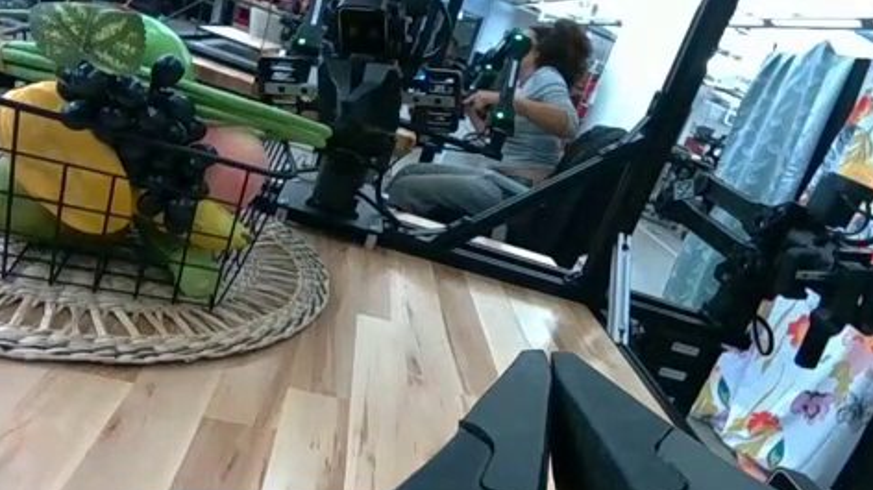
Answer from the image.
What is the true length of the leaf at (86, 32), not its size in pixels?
approximately 61 mm
